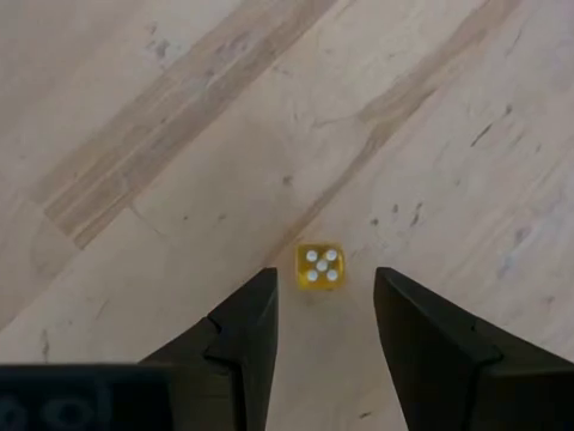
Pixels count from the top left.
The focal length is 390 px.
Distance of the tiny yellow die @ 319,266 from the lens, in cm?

12.7

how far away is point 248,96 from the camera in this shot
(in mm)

135

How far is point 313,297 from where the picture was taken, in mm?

129

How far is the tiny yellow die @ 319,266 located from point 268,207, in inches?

1.0

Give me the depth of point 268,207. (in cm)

13.1

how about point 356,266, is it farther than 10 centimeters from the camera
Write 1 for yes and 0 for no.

1

